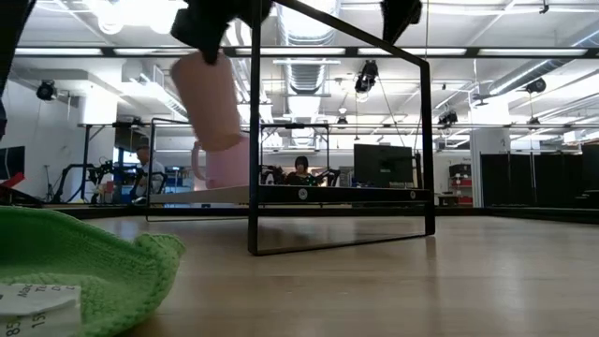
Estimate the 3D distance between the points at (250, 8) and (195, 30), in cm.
9.1
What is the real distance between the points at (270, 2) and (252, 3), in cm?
2.5
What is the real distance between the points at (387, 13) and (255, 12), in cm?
18.3
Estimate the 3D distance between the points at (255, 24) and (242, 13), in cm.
2.3
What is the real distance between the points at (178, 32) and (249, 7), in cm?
10.7
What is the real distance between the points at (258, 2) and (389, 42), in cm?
19.1
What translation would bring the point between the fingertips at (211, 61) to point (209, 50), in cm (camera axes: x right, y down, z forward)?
-0.1, -1.1, -0.7
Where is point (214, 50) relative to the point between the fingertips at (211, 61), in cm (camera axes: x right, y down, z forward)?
0.4, -1.2, -0.4
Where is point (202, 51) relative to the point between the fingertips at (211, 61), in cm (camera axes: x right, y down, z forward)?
-1.2, -1.3, 0.0
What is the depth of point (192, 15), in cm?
37.8
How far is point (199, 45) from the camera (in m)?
0.376
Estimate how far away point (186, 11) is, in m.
0.377
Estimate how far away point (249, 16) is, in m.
0.433
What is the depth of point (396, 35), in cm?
43.9
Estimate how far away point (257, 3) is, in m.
0.408
